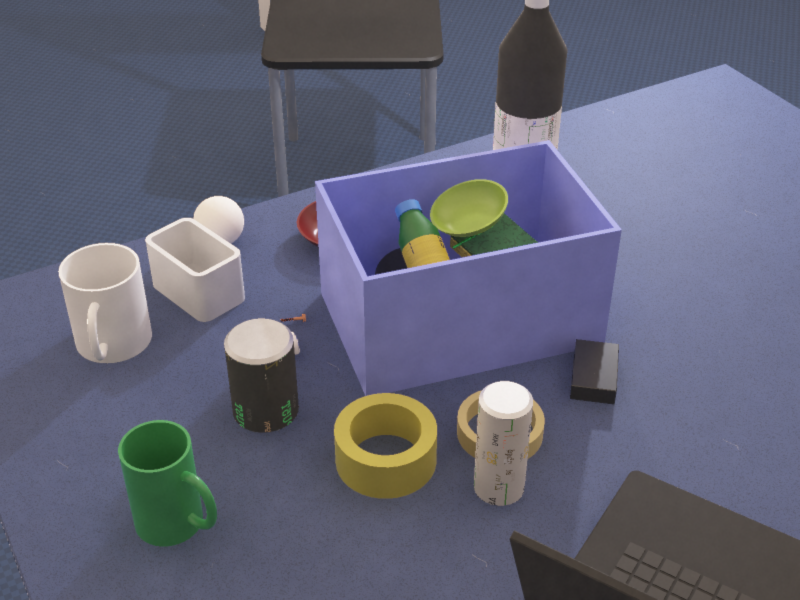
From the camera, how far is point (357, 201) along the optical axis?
4.544 feet

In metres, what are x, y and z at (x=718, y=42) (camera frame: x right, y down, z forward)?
(1.056, -0.854, 3.810)

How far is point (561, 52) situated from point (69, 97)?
7.924ft

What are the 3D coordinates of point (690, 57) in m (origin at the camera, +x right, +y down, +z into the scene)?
(0.942, -0.786, 3.727)

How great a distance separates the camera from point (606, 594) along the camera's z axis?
2.890ft

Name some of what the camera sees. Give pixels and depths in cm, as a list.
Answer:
- can (262, 375): 121.3 cm

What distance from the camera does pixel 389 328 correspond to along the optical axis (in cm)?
126.1

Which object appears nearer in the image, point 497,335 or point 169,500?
point 169,500

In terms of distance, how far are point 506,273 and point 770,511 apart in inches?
14.61

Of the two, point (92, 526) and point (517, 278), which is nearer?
point (92, 526)

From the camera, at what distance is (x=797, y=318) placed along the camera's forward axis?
142.5 centimetres

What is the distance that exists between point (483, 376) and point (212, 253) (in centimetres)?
38.4

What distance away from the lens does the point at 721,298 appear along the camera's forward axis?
57.31 inches

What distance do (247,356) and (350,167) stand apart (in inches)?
80.96

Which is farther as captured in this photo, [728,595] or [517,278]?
[517,278]

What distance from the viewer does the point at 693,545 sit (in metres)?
1.136

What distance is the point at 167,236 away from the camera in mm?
1455

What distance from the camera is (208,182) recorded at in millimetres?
3158
